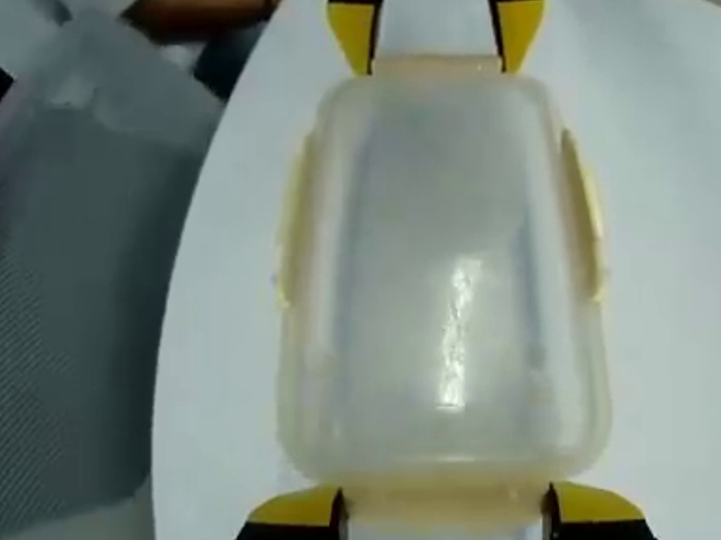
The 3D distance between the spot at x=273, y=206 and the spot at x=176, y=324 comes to 10.3 centimeters.
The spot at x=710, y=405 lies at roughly 15.8 centimeters from the camera.
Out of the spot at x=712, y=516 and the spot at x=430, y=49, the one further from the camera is the spot at x=430, y=49.
